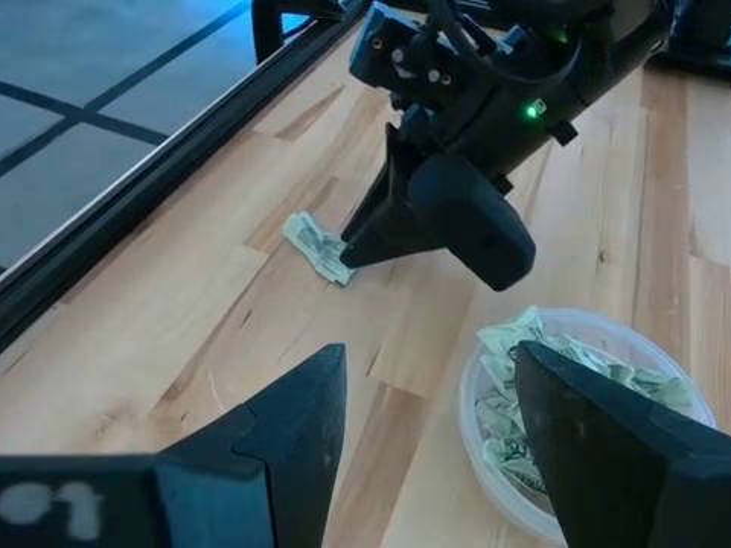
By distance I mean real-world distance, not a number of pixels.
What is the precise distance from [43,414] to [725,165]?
517mm

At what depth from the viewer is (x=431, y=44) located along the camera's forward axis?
22.1 cm

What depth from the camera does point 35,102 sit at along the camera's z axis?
76.44 inches

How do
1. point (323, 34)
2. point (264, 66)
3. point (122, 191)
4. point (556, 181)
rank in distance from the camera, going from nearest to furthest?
point (122, 191)
point (556, 181)
point (264, 66)
point (323, 34)

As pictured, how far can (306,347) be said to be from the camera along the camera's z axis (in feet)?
0.92

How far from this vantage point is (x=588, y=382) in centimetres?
8.1

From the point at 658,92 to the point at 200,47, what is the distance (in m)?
2.27

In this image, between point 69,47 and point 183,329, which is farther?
point 69,47

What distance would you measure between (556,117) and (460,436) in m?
0.17

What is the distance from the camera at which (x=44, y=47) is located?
224.3 centimetres

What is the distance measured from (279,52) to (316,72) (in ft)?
0.12

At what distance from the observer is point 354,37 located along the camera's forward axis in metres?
0.54

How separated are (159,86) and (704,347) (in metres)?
2.22

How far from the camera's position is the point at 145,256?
32.1cm

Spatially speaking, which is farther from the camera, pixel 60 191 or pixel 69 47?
pixel 69 47

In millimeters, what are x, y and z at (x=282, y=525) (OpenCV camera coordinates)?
(-11, 32, 63)

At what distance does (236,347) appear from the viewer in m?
0.28

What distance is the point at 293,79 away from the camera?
47.1 centimetres

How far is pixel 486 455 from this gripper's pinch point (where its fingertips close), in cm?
13.4

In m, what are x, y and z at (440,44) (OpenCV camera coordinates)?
(0.034, -0.104, 0.222)

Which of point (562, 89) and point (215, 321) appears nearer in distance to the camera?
point (562, 89)

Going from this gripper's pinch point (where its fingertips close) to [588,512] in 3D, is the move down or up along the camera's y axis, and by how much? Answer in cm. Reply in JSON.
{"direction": "down", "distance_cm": 1.7}

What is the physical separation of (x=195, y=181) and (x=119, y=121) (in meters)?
1.78

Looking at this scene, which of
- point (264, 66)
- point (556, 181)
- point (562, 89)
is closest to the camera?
point (562, 89)

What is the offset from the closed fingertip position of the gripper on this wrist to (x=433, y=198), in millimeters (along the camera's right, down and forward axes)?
(12, -51, 90)

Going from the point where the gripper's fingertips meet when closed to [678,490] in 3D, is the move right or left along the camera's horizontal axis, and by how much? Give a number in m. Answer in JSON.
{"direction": "right", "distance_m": 0.020}

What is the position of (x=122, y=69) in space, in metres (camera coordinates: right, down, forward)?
(-1.027, -0.867, 2.141)
